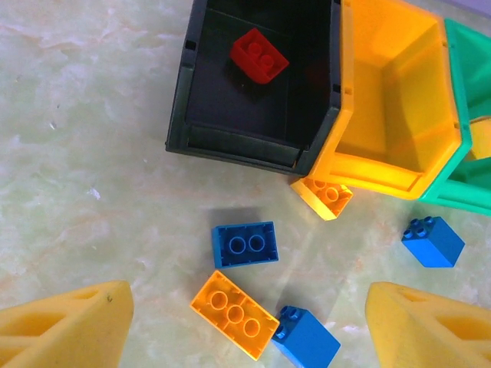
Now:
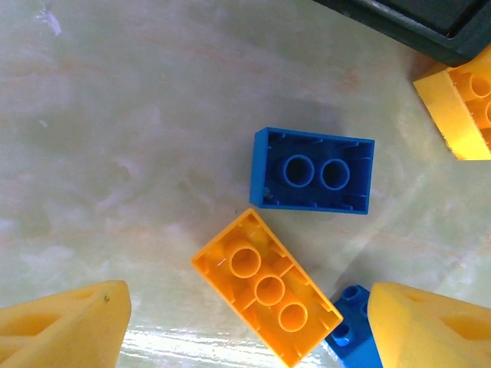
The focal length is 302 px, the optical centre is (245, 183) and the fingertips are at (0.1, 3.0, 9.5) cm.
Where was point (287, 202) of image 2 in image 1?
[235, 262]
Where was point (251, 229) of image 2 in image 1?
[219, 282]
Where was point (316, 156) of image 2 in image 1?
[245, 235]
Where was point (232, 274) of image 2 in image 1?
[213, 308]
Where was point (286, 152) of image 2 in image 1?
[229, 237]
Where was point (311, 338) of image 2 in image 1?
[264, 338]
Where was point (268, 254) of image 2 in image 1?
[230, 294]
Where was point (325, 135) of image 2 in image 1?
[247, 224]
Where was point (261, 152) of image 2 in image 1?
[216, 240]
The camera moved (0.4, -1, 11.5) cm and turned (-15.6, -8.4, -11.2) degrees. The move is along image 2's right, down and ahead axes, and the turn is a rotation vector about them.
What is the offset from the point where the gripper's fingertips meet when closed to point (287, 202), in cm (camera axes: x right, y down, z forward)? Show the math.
In image 1: (235, 262)
Lens distortion: small, but the point shifts too little to triangulate reliably
Estimated depth ≈ 12.4 cm
Right of the camera = (x - centre x) × depth / focal length = (287 - 245) × 12.4 / 302 = 1.7 cm
Down from the camera = (y - centre y) × depth / focal length = (202 - 183) × 12.4 / 302 = 0.8 cm
Offset = (right, down, depth) - fingertips = (1.7, 0.8, 12.4) - (0.1, 3.0, 9.5) = (1.6, -2.2, 2.9) cm
Between the fingers? no
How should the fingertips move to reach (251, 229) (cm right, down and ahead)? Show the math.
In image 1: (219, 282)
Lens distortion: small
Corrected for the turn = (219, 282) rotated by (15.6, 8.4, 11.2) degrees = (254, 194)
Shift in y = 194 - 229 = -35 px
Pixels from centre = 194 - 183 = 11 px
Depth = (focal length × move down - pixels from centre × move ahead) / shift = (302 × (-1) - 11 × 11.5) / (-35) = (-302 - 126.5) / (-35) = -428.5 / (-35) = 12.2 cm
Right of the camera = (x - centre x) × depth / focal length = (251 - 245) × 12.2 / 302 = 0.2 cm
Down from the camera = (y - centre y) × depth / focal length = (229 - 183) × 12.2 / 302 = 1.9 cm
Offset = (right, down, depth) - fingertips = (0.2, 1.9, 12.2) - (0.1, 3.0, 9.5) = (0.1, -1.1, 2.7) cm
Between the fingers? no
